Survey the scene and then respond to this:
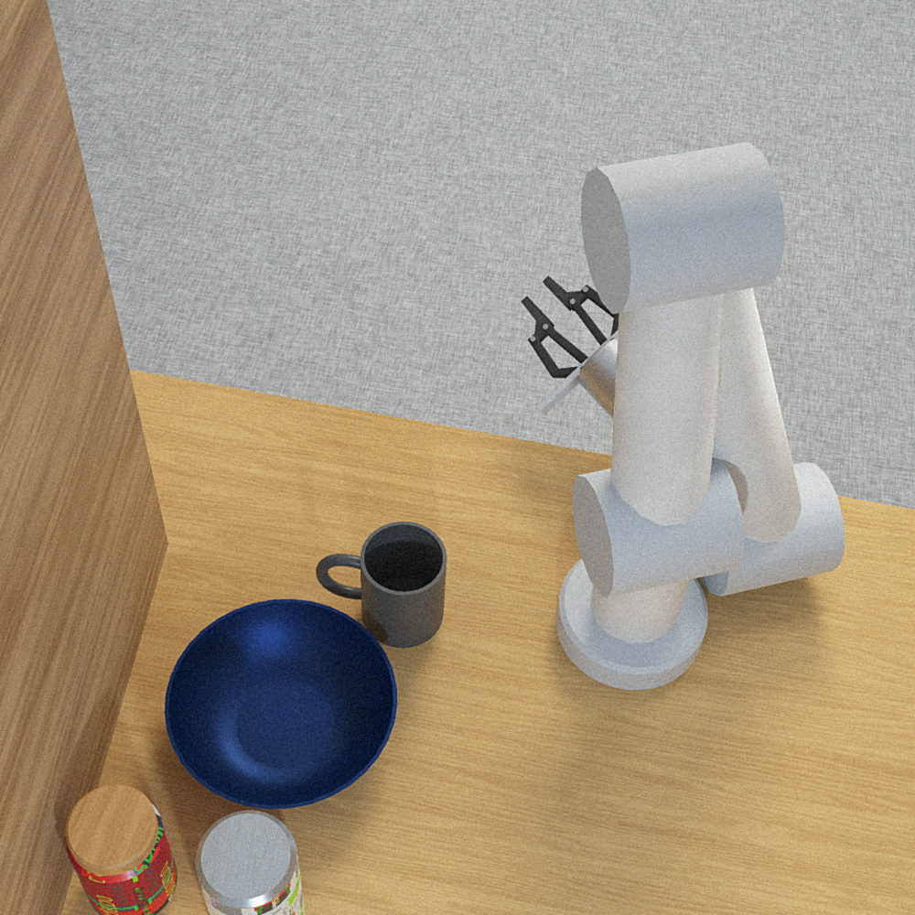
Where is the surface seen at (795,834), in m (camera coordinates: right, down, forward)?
(0.254, 0.284, 1.122)

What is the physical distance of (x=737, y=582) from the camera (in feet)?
3.86

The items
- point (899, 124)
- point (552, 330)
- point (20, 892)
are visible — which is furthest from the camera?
point (899, 124)

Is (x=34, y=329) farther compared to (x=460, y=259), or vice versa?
(x=460, y=259)

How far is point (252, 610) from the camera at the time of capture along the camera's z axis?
3.835 feet

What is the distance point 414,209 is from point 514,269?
21.5 cm

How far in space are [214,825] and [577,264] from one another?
1673mm

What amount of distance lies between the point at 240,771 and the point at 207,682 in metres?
0.08

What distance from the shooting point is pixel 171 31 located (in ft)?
9.28

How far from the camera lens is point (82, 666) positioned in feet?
3.42

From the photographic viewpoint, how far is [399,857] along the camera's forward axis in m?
1.10

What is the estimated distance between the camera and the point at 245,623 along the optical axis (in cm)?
117.1

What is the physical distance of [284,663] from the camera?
1182 millimetres

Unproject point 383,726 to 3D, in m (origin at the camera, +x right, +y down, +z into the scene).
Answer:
(-0.055, 0.202, 1.124)

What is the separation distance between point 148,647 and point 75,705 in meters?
0.16

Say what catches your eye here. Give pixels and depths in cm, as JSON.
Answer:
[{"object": "mug", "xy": [395, 569], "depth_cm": 122.5}, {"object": "bowl", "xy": [281, 704], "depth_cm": 116.5}]

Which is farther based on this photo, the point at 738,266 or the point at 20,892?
the point at 20,892

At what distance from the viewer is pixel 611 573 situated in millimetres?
1056
